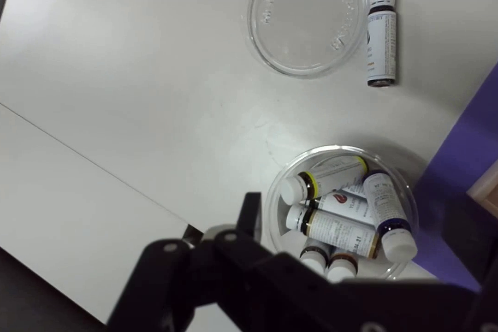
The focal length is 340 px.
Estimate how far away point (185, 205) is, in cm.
37.7
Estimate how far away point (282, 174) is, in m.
0.30
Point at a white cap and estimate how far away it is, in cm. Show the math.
Pixel: (398, 243)
Edges: (394, 230), (404, 262)
Span in the image = √((404 - 394)² + (262 - 230)²) = 34 px
Actual span ≈ 2.4 cm
Depth = focal length × actual span / span in the image = 340 × 2.4 / 34 = 24.0 cm
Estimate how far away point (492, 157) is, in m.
0.29
